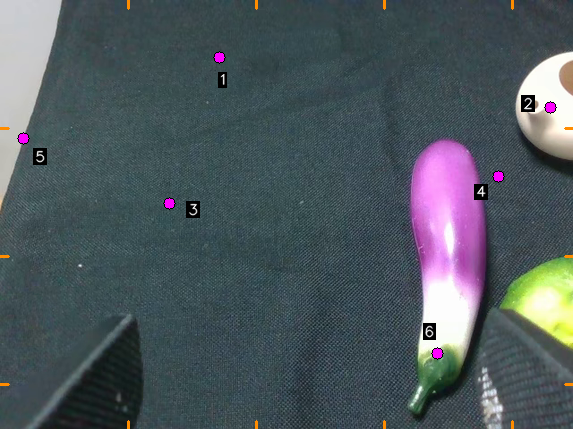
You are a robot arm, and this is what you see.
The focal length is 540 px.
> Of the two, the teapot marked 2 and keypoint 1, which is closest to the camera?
the teapot marked 2
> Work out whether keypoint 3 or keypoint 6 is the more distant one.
keypoint 3
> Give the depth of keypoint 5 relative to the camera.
46.3 centimetres
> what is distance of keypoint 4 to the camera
43.0 centimetres
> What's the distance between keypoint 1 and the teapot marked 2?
28.5 centimetres
